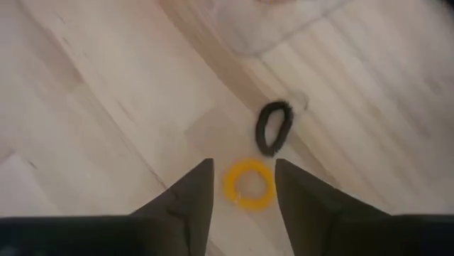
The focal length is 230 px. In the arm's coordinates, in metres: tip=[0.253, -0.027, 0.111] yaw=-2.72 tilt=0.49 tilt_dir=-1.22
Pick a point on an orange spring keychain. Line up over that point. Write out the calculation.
Orange spring keychain: at (250, 185)
Spot straight below the gripper: (230, 163)
Error right in the image ~ 0.021 m
Error up in the image ~ -0.022 m
Image right, in the arm's axes = (cos(yaw), sin(yaw)) = (cos(-2.72), sin(-2.72)) = (-0.912, -0.409)
Image up, in the arm's axes = (-sin(yaw), cos(yaw)) = (0.409, -0.912)
Move = error right * image right + error up * image up = 0.021 * (-0.912, -0.409) + (-0.022) * (0.409, -0.912) = (-0.028, 0.011) m
Target = tip + move = (0.253, -0.027) + (-0.028, 0.011) = (0.225, -0.016) m
Distance to move = sqrt((-0.028)**2 + 0.011**2) = 0.030 m
Already lined up (within 0.02 m)? 0.030 >= 0.02, so no
